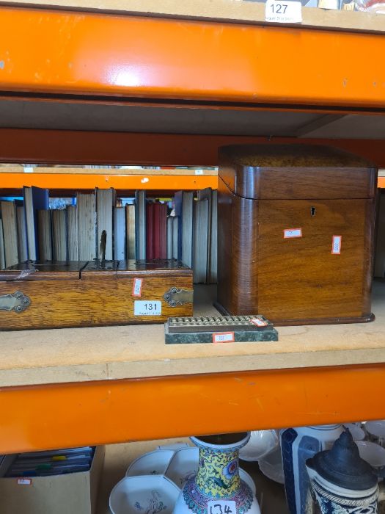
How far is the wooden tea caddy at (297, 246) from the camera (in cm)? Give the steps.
Edge pixels: (297, 144), (297, 324)
Physical size ≈ 29.3 cm
Size in pixels = 324 - 144 = 180 px
Focal length ≈ 370 px
Distance = focal length · physical size / size in pixels = 370 · 29.3 / 180 = 60.2 cm
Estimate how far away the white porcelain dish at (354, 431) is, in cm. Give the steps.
Edge pixels: (349, 423), (362, 440)
Physical size ≈ 5.4 cm
Size in pixels = √((362 - 349)² + (440 - 423)²) = 21 px
Distance = focal length · physical size / size in pixels = 370 · 5.4 / 21 = 95.1 cm
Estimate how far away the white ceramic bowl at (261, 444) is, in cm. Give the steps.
Edge pixels: (239, 458), (276, 430)
Physical size ≈ 12.9 cm
Size in pixels = √((276 - 239)² + (458 - 430)²) = 46 px
Distance = focal length · physical size / size in pixels = 370 · 12.9 / 46 = 103.8 cm
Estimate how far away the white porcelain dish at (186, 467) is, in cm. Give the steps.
Edge pixels: (126, 471), (254, 482)
Physical size ≈ 32.7 cm
Size in pixels = √((254 - 126)² + (482 - 471)²) = 128 px
Distance = focal length · physical size / size in pixels = 370 · 32.7 / 128 = 94.5 cm
